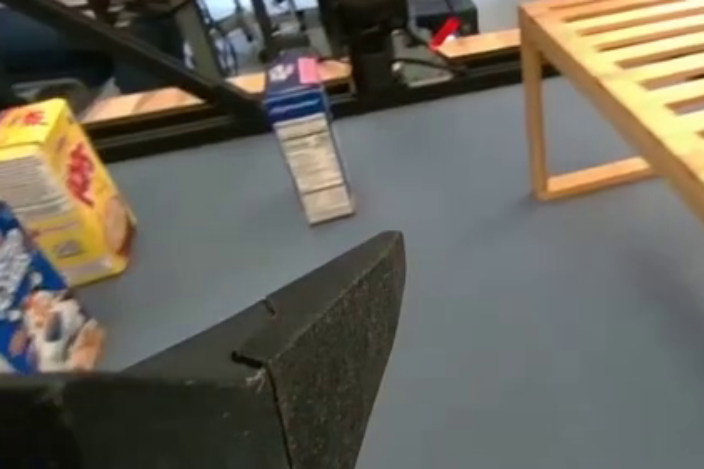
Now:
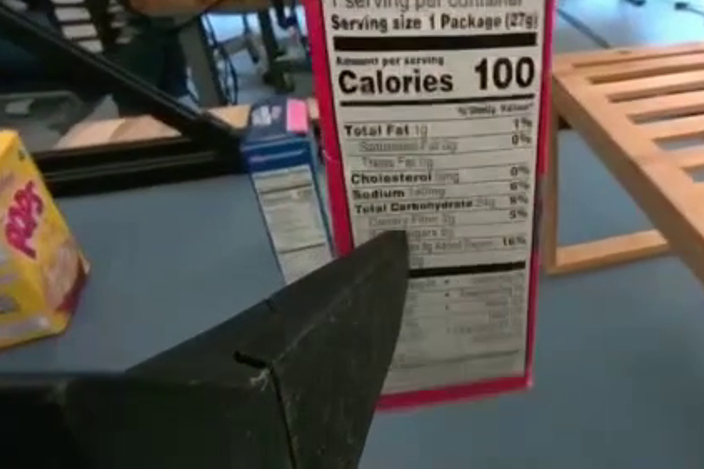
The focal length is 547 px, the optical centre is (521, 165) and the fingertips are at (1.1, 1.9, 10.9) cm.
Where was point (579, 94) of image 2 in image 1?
[557, 33]
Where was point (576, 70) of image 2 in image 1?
[552, 12]
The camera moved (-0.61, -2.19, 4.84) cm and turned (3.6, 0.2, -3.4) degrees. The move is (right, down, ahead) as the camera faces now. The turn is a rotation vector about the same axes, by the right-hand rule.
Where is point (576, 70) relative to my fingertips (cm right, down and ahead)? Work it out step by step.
Same point in image 1: (552, 12)
Lens distortion: small
With the camera's turn undone = (552, 12) rotated by (-3.6, -0.2, 3.4) degrees = (557, 50)
Parallax in y = 50 - 70 = -20 px
Pixels from centre = 50 - 165 = -115 px
Depth = (focal length * move down - pixels from centre * move ahead) / parallax = (547 * (-2.19) - (-115) * 4.84) / (-20) = (-1197.93 - (-556.6)) / (-20) = -641.33 / (-20) = 32.1 cm
Right of the camera = (x - centre x) * depth / focal length = (576 - 521) * 32.1 / 547 = 3.2 cm
Down from the camera = (y - centre y) * depth / focal length = (70 - 165) * 32.1 / 547 = -5.6 cm
Offset = (right, down, depth) - fingertips = (3.2, -5.6, 32.1) - (1.1, 1.9, 10.9) = (2.1, -7.5, 21.2) cm
If I closed now, would that point be between the fingertips? no
